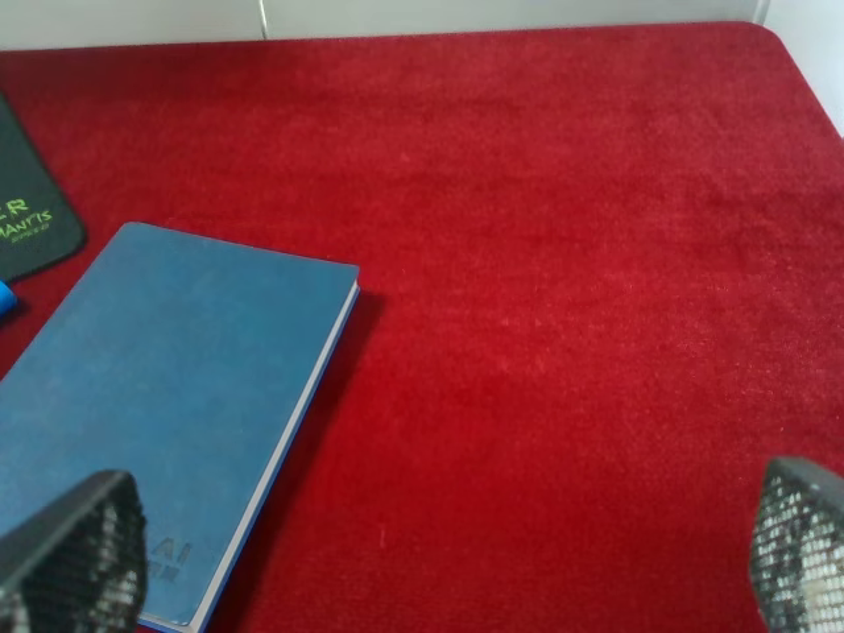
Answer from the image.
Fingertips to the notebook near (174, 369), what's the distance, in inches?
13.0 in.
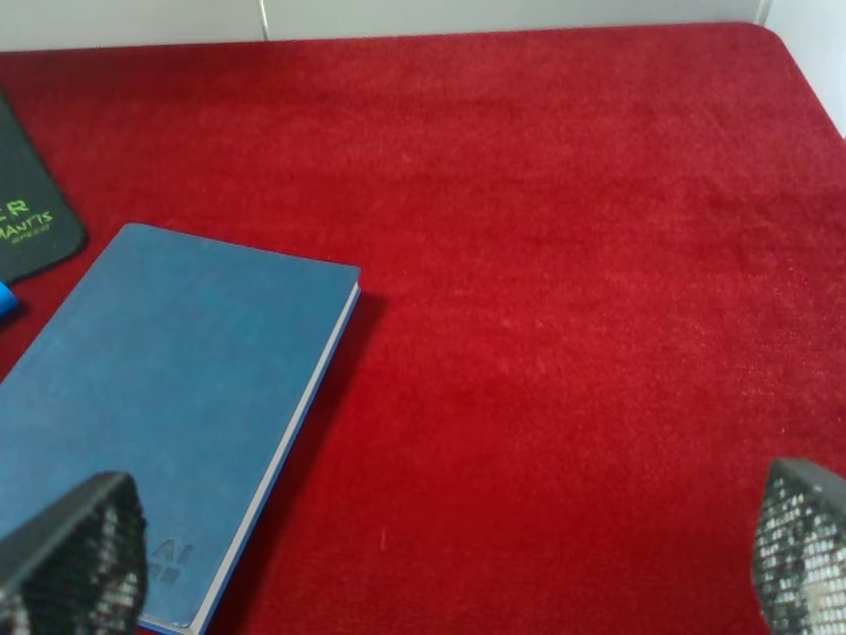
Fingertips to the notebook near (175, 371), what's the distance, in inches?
13.0 in.
